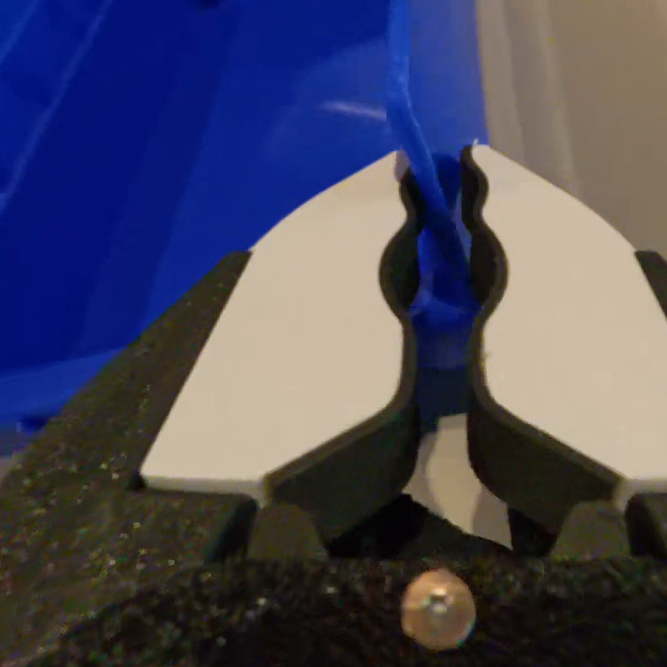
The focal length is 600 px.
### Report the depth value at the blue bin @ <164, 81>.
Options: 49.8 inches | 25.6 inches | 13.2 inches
13.2 inches

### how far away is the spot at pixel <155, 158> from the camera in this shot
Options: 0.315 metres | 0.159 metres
0.315 metres

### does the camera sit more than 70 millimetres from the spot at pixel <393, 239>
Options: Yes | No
Yes

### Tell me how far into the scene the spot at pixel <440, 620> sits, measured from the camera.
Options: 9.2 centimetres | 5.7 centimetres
5.7 centimetres

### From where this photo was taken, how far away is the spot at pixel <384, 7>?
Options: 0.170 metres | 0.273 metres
0.273 metres

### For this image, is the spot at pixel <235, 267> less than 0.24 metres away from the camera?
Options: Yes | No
Yes

